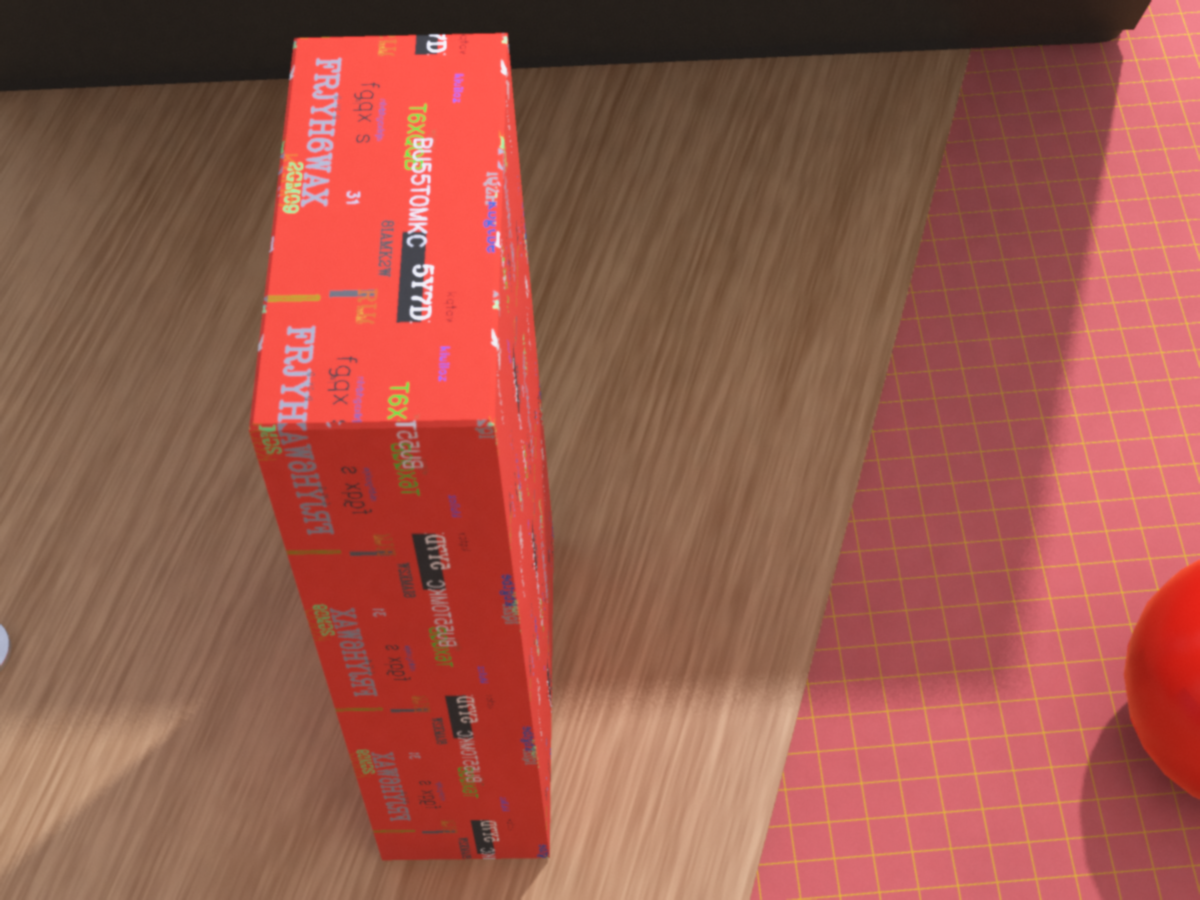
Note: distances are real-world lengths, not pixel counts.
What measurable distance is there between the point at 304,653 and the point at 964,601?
0.163 meters

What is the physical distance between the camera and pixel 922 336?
53.6 cm

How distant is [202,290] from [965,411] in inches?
8.31

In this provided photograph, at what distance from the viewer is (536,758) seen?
0.409m

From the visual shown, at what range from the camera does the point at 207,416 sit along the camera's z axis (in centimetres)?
52.6

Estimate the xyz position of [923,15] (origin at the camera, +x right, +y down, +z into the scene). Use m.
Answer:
(0.093, -0.125, 0.569)

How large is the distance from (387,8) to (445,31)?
0.074 ft

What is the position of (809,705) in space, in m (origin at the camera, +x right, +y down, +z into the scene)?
(0.050, 0.061, 0.475)

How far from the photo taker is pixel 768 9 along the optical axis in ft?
1.839

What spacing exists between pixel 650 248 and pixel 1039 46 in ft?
0.462

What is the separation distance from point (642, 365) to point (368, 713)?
0.168 metres

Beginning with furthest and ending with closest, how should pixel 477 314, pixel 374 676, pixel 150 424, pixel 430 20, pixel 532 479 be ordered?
pixel 430 20, pixel 150 424, pixel 532 479, pixel 374 676, pixel 477 314

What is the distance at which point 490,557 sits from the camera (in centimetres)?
34.2

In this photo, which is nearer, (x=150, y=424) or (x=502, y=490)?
(x=502, y=490)

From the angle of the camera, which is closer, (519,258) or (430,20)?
(519,258)

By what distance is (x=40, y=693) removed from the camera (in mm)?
481

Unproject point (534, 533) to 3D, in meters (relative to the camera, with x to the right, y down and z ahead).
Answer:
(-0.014, 0.017, 0.415)

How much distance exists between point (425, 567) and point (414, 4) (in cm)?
25.0

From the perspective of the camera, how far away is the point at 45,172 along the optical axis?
1.890 ft

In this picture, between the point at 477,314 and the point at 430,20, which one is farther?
the point at 430,20

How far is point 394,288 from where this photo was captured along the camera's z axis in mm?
324

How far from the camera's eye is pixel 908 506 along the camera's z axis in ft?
1.660

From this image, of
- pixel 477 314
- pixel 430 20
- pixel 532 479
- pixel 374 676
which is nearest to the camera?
pixel 477 314
